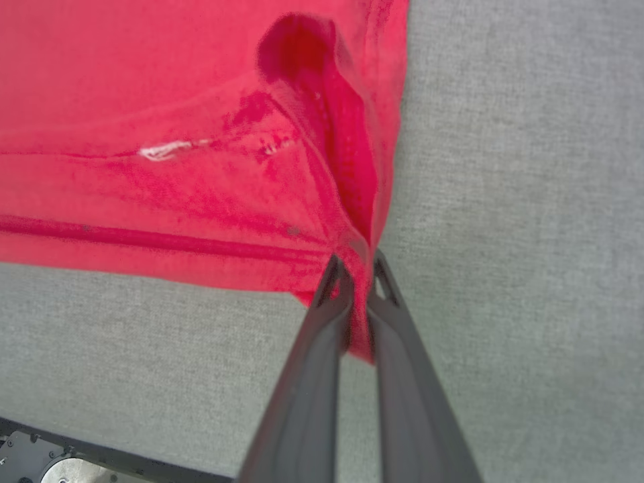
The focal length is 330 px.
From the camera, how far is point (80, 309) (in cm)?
15.2

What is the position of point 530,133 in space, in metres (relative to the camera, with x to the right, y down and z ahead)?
(0.084, -0.044, 0.123)

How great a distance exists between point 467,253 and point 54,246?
17.9 centimetres

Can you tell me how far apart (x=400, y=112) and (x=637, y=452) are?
0.168 m

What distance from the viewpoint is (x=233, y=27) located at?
141mm

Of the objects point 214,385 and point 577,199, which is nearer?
point 577,199

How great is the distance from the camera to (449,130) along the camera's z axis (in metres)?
0.128

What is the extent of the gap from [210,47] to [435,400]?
0.513 ft

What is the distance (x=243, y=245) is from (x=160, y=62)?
0.291 feet

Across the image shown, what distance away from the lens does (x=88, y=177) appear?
14.6 cm

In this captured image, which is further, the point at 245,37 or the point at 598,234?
the point at 245,37

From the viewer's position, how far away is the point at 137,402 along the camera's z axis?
152 mm

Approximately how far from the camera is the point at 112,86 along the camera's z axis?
0.149 metres

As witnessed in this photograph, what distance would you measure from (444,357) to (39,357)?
0.601ft

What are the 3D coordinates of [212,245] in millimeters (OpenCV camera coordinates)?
(-45, 1, 141)

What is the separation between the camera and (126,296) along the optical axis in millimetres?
148

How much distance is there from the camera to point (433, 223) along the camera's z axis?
0.418 ft

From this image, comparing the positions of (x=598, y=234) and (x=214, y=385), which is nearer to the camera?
(x=598, y=234)

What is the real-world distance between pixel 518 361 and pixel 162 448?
0.159 m

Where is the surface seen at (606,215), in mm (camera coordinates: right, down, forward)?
(113, -11, 118)

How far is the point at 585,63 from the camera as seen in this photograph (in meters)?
0.122
